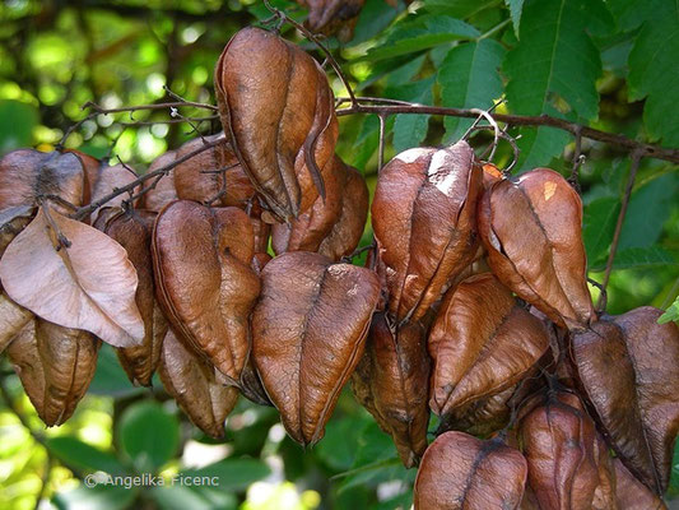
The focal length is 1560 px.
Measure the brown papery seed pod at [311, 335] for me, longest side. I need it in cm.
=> 4.3 cm
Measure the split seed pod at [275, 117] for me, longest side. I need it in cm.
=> 4.5 cm
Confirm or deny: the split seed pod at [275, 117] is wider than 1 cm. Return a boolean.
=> true
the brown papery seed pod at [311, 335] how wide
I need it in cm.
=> 2.6 cm
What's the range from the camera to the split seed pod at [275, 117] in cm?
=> 37.1 cm
